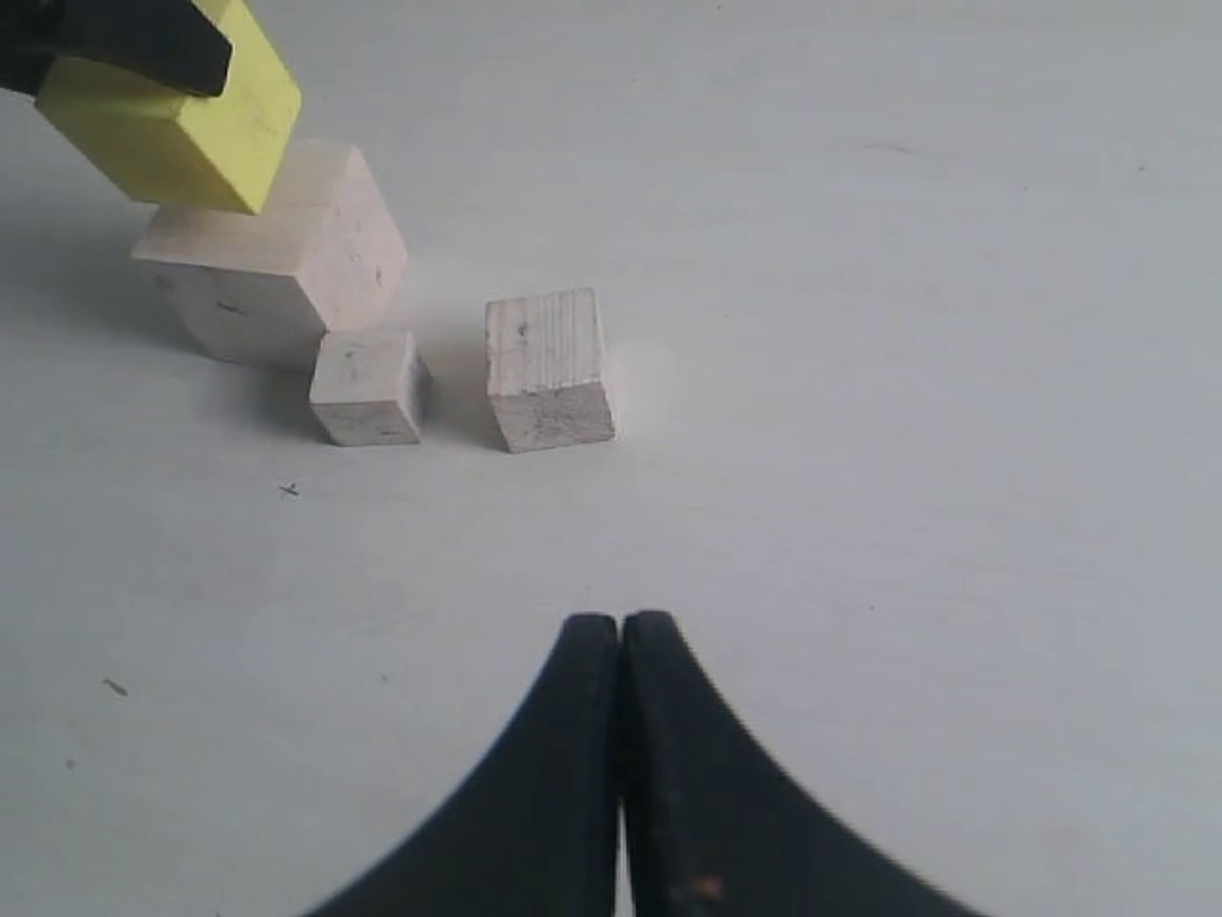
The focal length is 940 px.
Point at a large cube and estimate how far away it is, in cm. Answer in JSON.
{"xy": [260, 285], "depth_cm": 40.8}
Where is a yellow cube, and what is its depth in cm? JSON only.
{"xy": [172, 148], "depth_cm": 34.8}
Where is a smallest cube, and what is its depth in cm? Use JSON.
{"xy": [371, 386], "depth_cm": 41.1}
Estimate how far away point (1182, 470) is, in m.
0.381
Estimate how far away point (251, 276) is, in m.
0.404
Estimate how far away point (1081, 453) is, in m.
0.390
